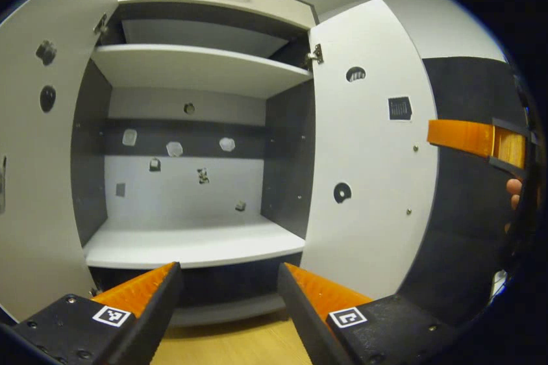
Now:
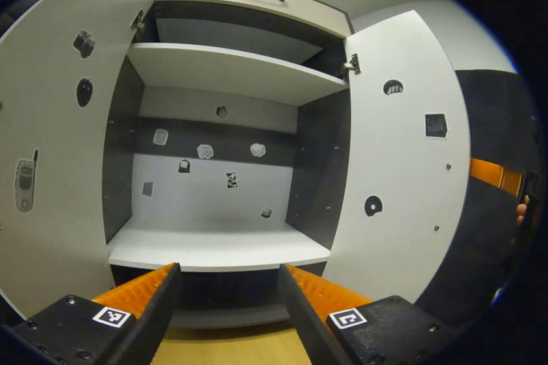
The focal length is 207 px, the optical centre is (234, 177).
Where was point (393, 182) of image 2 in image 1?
[361, 168]
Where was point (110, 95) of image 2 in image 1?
[74, 99]
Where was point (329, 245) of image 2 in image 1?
[303, 234]
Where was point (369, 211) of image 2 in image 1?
[339, 198]
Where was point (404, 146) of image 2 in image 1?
[370, 131]
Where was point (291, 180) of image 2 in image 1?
[262, 173]
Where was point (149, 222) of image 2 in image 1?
[124, 222]
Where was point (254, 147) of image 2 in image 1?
[223, 142]
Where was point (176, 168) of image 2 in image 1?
[147, 167]
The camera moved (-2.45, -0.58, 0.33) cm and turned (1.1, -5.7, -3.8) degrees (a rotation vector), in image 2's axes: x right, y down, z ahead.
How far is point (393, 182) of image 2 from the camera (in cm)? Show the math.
Same point in image 1: (361, 168)
Lens distortion: too large to triangulate
Depth by eye ≈ 25.8 cm
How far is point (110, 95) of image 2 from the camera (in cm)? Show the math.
Same point in image 1: (74, 99)
Lens distortion: too large to triangulate
Depth by eye ≈ 25.7 cm
